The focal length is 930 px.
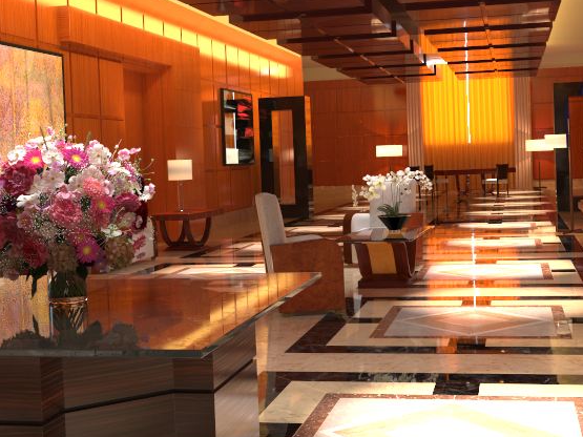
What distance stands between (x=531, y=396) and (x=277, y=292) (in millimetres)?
1845

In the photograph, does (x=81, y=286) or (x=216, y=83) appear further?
(x=216, y=83)

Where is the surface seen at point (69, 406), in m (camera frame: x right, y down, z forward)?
(-0.69, 0.58, 2.94)

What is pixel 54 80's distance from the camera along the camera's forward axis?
10.9 m

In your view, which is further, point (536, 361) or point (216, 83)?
point (216, 83)

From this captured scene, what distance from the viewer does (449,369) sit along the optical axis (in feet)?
17.6

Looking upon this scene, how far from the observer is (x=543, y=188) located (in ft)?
93.2

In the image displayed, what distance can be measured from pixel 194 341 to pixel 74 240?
84 cm

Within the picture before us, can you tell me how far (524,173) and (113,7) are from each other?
754 inches

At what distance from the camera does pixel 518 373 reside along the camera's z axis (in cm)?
520

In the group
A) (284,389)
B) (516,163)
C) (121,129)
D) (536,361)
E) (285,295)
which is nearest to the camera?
(285,295)

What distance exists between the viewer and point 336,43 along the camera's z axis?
1674 cm

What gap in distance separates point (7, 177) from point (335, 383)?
8.17 ft

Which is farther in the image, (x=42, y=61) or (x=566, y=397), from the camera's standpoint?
(x=42, y=61)

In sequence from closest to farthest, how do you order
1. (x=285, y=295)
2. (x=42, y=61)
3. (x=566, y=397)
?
(x=285, y=295), (x=566, y=397), (x=42, y=61)

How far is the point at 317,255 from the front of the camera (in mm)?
7276

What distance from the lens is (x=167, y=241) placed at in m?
13.0

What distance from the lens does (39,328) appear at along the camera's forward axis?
2952 millimetres

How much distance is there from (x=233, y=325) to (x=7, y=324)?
77cm

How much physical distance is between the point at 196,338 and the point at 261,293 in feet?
2.78

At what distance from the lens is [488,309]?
7303mm

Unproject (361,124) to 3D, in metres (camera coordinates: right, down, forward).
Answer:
(2.31, -3.08, 30.33)

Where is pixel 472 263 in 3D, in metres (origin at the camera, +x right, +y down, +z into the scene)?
(2.01, 0.49, 10.32)
